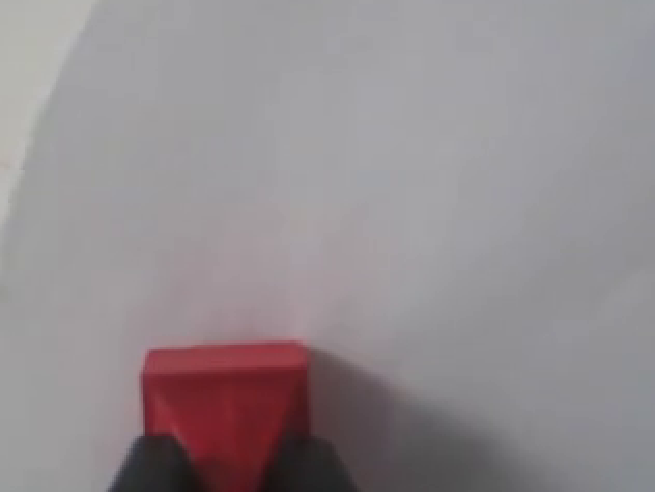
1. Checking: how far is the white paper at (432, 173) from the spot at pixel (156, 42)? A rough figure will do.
4 cm
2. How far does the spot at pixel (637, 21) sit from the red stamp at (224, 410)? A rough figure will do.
7 cm
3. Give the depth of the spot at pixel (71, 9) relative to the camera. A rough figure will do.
15 cm
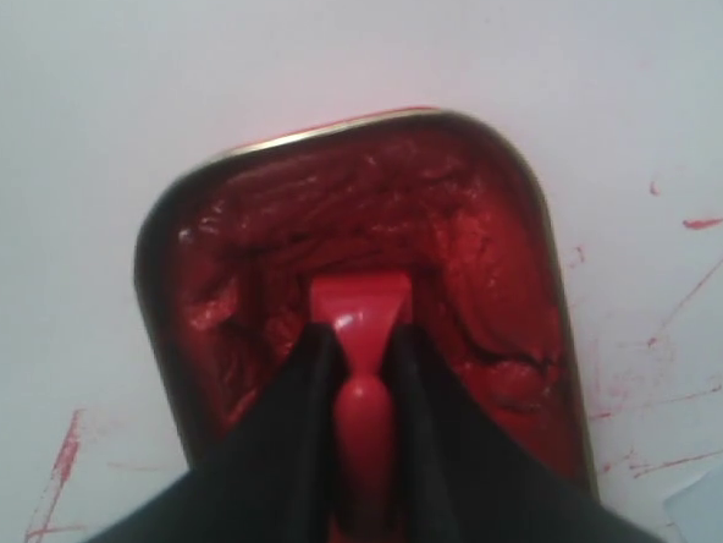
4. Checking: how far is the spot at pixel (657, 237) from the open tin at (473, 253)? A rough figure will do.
5 cm
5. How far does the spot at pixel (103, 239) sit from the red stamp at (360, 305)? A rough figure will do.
6 cm
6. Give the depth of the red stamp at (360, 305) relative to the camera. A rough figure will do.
12 cm
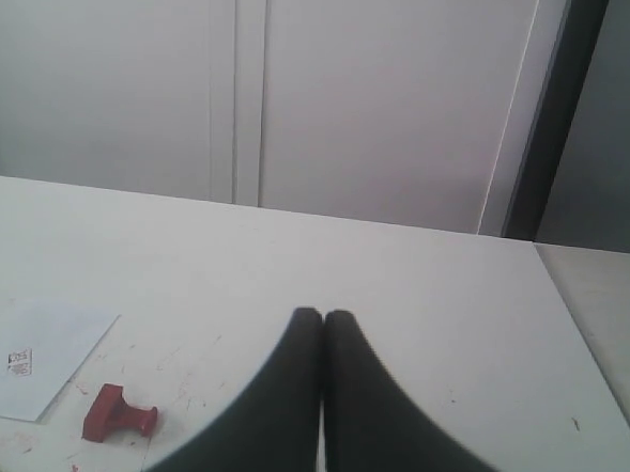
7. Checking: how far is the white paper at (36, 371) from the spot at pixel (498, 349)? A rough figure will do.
47 cm
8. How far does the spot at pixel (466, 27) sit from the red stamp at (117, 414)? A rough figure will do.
89 cm
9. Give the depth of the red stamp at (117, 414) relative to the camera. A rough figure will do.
46 cm
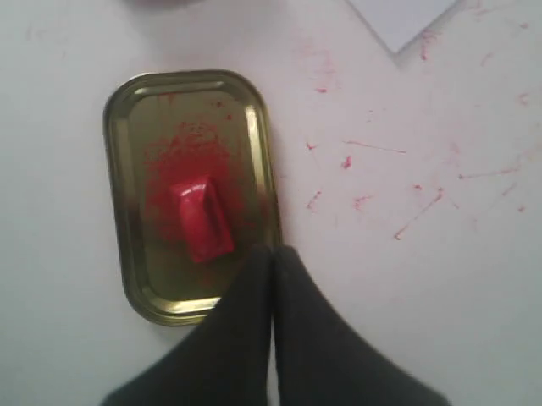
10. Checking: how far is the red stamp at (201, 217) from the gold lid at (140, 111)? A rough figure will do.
7 cm
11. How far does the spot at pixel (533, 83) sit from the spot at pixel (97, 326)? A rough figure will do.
30 cm
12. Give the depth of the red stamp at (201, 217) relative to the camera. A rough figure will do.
21 cm
